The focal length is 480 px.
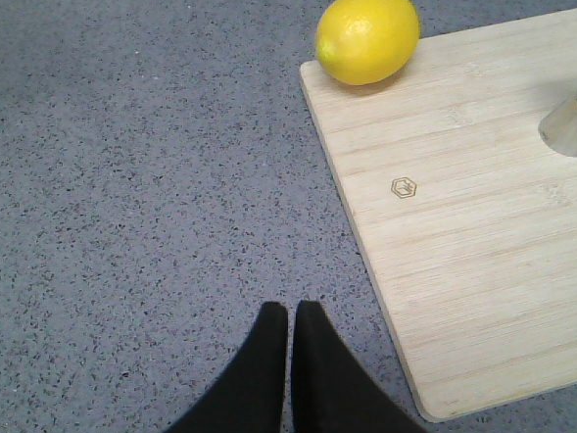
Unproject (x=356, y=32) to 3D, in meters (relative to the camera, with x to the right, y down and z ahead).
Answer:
(0.046, -0.125, 0.326)

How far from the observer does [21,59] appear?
43.8cm

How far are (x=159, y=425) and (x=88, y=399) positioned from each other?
4.6 cm

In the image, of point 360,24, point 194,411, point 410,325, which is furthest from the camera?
point 360,24

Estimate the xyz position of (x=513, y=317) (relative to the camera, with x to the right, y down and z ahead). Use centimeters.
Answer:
(12.9, 5.8, 28.1)

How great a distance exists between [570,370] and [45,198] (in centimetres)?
35.7

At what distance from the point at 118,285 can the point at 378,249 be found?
171 mm

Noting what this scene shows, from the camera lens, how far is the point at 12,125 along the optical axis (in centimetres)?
39.7

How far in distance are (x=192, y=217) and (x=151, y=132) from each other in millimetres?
90

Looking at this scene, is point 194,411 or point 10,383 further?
point 10,383

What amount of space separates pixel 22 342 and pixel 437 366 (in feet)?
0.816

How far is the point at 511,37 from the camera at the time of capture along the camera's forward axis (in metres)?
0.399

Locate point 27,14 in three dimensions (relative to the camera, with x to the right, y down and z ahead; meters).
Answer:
(-0.254, -0.197, 0.470)

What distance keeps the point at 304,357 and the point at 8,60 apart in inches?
18.19

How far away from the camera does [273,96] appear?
401 millimetres

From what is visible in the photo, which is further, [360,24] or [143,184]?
[143,184]

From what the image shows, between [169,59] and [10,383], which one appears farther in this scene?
[169,59]

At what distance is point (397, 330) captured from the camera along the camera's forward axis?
0.916 feet

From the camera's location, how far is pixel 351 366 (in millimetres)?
85

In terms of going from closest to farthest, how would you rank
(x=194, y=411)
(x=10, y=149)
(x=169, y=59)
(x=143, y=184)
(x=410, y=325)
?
1. (x=194, y=411)
2. (x=410, y=325)
3. (x=143, y=184)
4. (x=10, y=149)
5. (x=169, y=59)

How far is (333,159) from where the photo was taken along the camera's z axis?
0.342m

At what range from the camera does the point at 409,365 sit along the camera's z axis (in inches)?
10.70

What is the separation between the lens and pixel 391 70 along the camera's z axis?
0.347 metres
